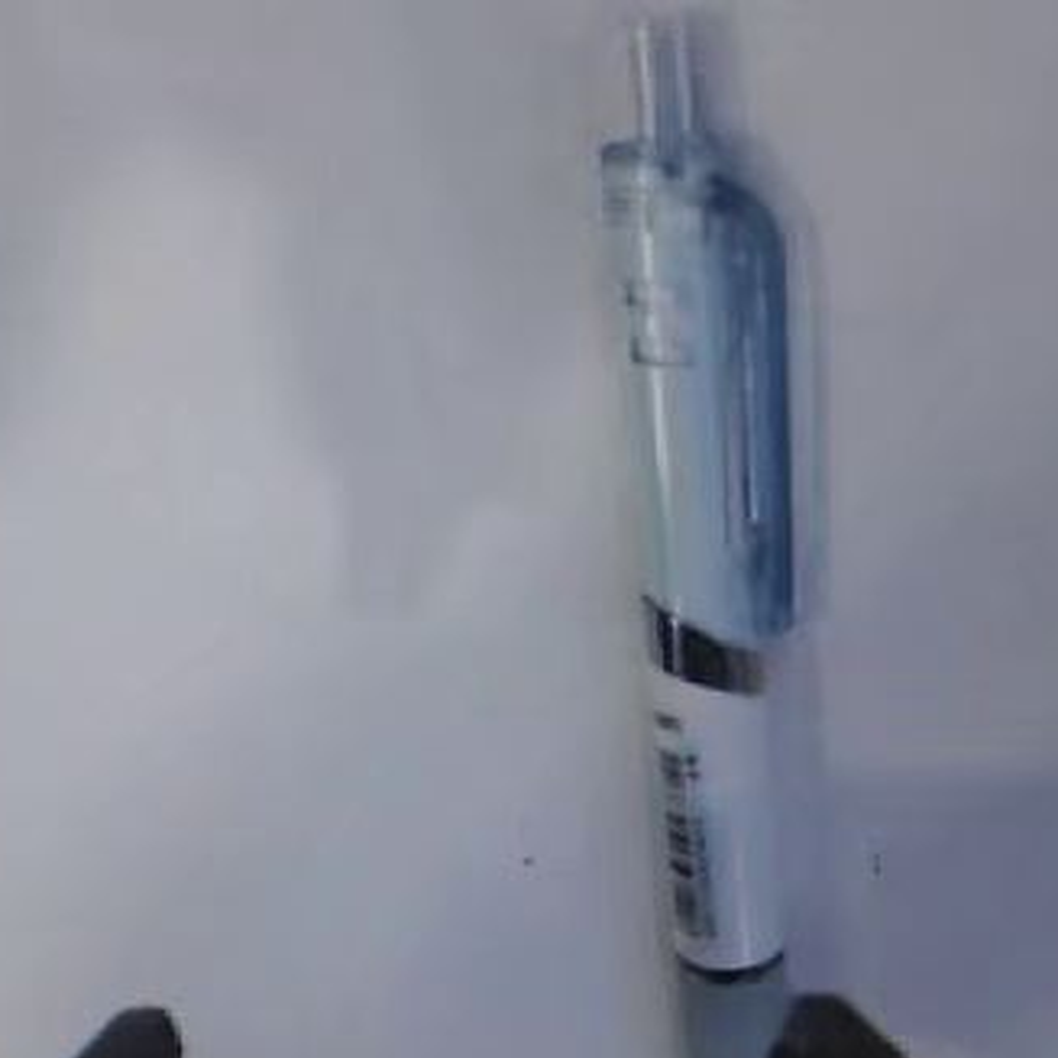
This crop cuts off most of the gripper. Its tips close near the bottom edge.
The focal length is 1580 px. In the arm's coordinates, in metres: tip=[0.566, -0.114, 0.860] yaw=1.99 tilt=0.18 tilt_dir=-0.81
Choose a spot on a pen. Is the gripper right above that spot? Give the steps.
Pen: at (716, 694)
Spot straight below the gripper: (541, 720)
Error right in the image ≈ 0.018 m
Error up in the image ≈ 0.008 m
Image right, in the arm's axes = (cos(yaw), sin(yaw)) = (cos(1.99), sin(1.99)) = (-0.407, 0.913)
Image up, in the arm's axes = (-sin(yaw), cos(yaw)) = (-0.913, -0.407)
Move = error right × image right + error up × image up = 0.018 × (-0.407, 0.913) + 0.008 × (-0.913, -0.407) = (-0.015, 0.013) m
Target = tip + move = (0.566, -0.114) + (-0.015, 0.013) = (0.551, -0.101) m
Length of the move = √((-0.015)² + 0.013²) = 0.01985 m
Lined up (within 0.02 m)? 0.01985 < 0.02, so yes
